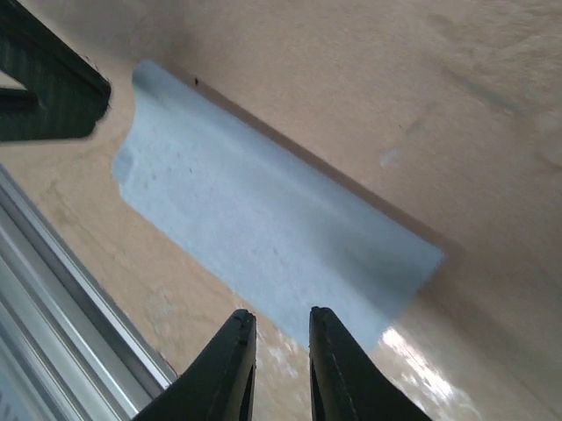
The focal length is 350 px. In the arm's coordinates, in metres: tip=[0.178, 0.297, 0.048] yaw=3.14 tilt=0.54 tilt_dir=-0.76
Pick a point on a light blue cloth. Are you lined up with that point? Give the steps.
Light blue cloth: at (293, 241)
Where the gripper would land: (325, 286)
Offset right in the image ≈ -0.013 m
Offset up in the image ≈ 0.017 m
Image right, in the arm's axes = (cos(yaw), sin(yaw)) = (cos(3.14), sin(3.14)) = (-1.000, 0.002)
Image up, in the arm's axes = (-sin(yaw), cos(yaw)) = (-0.002, -1.000)
Move = offset right * image right + offset up * image up = -0.013 * (-1.000, 0.002) + 0.017 * (-0.002, -1.000) = (0.013, -0.017) m
Goal = tip + move = (0.178, 0.297) + (0.013, -0.017) = (0.191, 0.280) m
Length of the move = sqrt(0.013^2 + (-0.017)^2) = 0.021 m
Lined up (within 0.02 m)? 0.021 >= 0.02, so no
